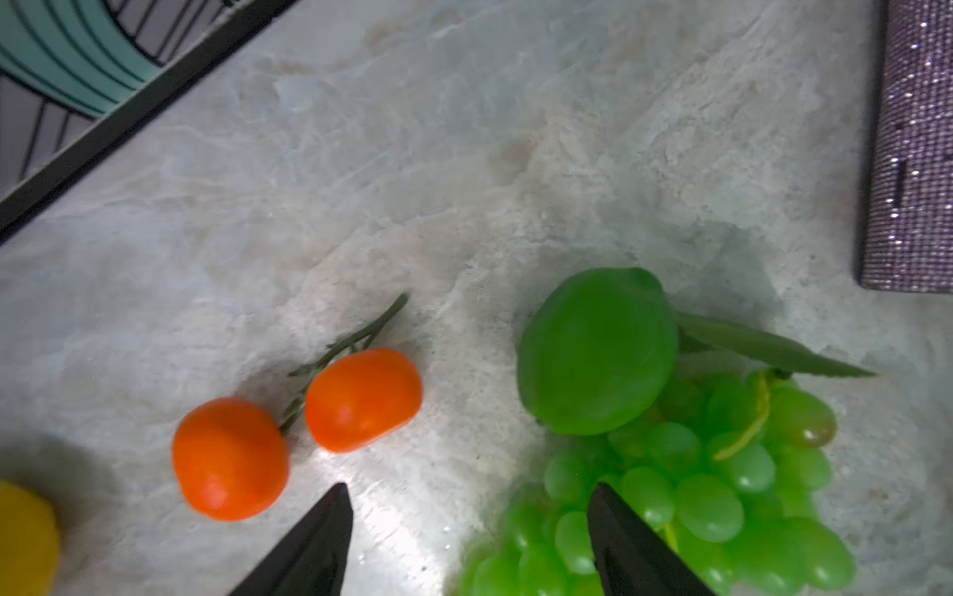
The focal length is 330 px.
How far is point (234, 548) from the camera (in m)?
0.149
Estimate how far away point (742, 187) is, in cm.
15.9
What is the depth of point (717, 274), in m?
0.160
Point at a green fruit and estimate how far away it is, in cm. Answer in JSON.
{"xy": [710, 512], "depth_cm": 10.2}
